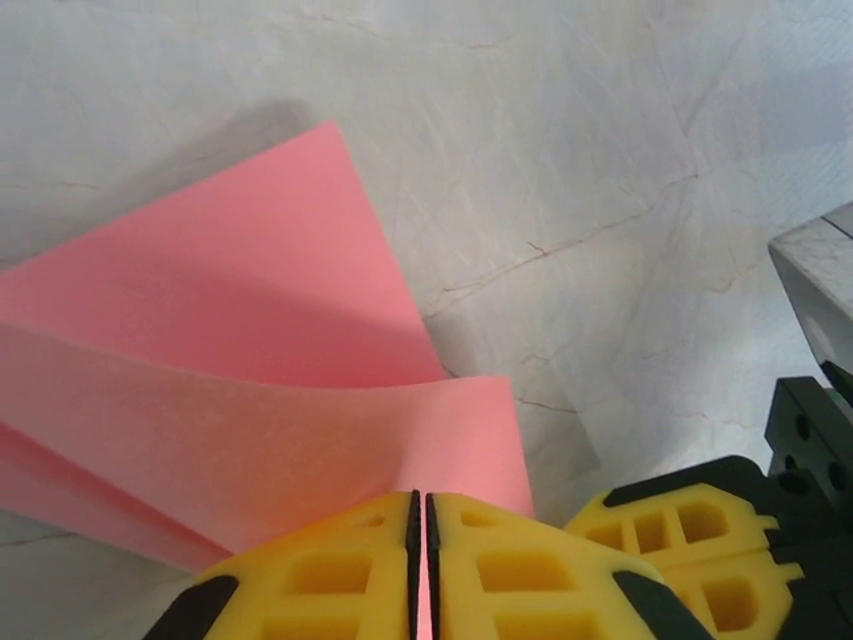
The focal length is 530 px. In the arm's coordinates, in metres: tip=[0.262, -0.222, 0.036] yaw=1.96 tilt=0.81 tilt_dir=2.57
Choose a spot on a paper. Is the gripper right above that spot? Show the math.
Paper: at (267, 360)
Where the gripper would land: (359, 490)
Gap right in the image: about -0.022 m
Gap up in the image: about 0.030 m
Image right, in the arm's axes = (cos(yaw), sin(yaw)) = (cos(1.96), sin(1.96)) = (-0.379, 0.925)
Image up, in the arm's axes = (-sin(yaw), cos(yaw)) = (-0.925, -0.379)
Move = gap right * image right + gap up * image up = -0.022 * (-0.379, 0.925) + 0.030 * (-0.925, -0.379) = (-0.019, -0.032) m
Goal = tip + move = (0.262, -0.222) + (-0.019, -0.032) = (0.243, -0.254) m
Distance to move = sqrt((-0.019)^2 + (-0.032)^2) = 0.037 m
Lined up (within 0.02 m)? 0.037 >= 0.02, so no
